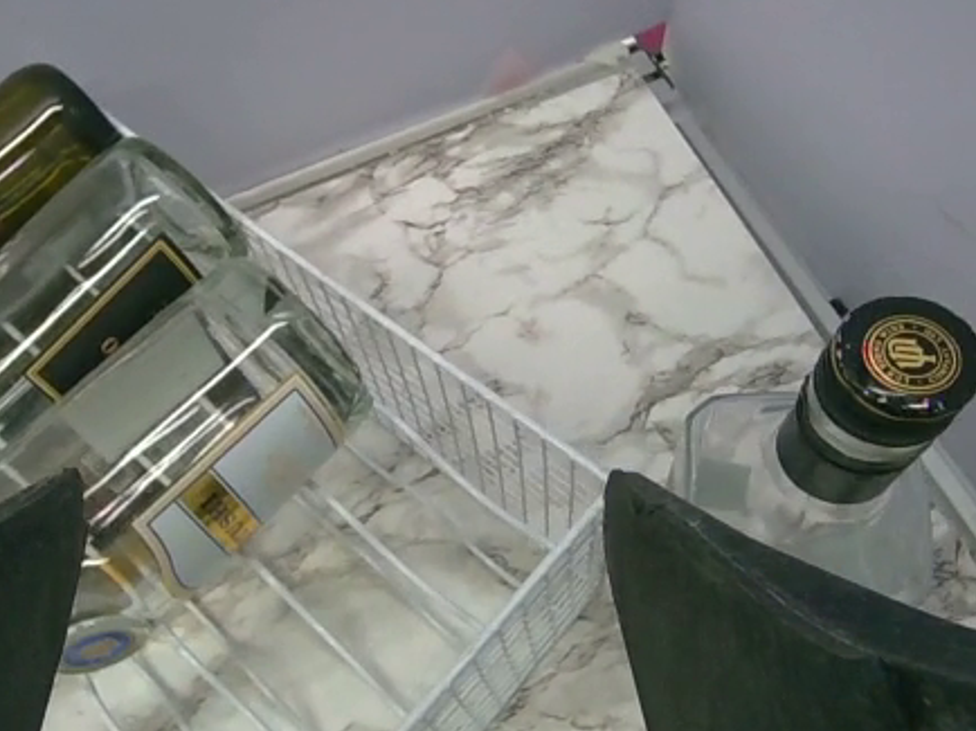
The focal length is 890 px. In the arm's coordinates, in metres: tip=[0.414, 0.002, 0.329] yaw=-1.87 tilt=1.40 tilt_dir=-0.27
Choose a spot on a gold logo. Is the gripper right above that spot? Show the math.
Gold logo: at (911, 354)
Where the gripper would land: (456, 696)
Gap right in the picture ≈ 0.111 m
Gap up in the picture ≈ 0.035 m
Picture right, in the arm's axes = (cos(yaw), sin(yaw)) = (cos(-1.87), sin(-1.87)) = (-0.295, -0.956)
Picture up, in the arm's axes = (-sin(yaw), cos(yaw)) = (0.956, -0.295)
Move = gap right * picture right + gap up * picture up = 0.111 * (-0.295, -0.956) + 0.035 * (0.956, -0.295) = (0.001, -0.116) m
Goal = tip + move = (0.414, 0.002) + (0.001, -0.116) = (0.415, -0.114) m
Distance to move = sqrt(0.001^2 + (-0.116)^2) = 0.116 m
Lined up (within 0.02 m)? 0.116 >= 0.02, so no
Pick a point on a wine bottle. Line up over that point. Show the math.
Wine bottle: at (136, 230)
Where the gripper would land: (456, 696)
Gap right in the picture ≈ -0.117 m
Gap up in the picture ≈ 0.179 m
Picture right, in the arm's axes = (cos(yaw), sin(yaw)) = (cos(-1.87), sin(-1.87)) = (-0.295, -0.956)
Picture up, in the arm's axes = (-sin(yaw), cos(yaw)) = (0.956, -0.295)
Move = gap right * picture right + gap up * picture up = -0.117 * (-0.295, -0.956) + 0.179 * (0.956, -0.295) = (0.206, 0.059) m
Goal = tip + move = (0.414, 0.002) + (0.206, 0.059) = (0.620, 0.061) m
Distance to move = sqrt(0.206^2 + 0.059^2) = 0.214 m
Lined up to begin with (within 0.02 m)? 0.214 >= 0.02, so no
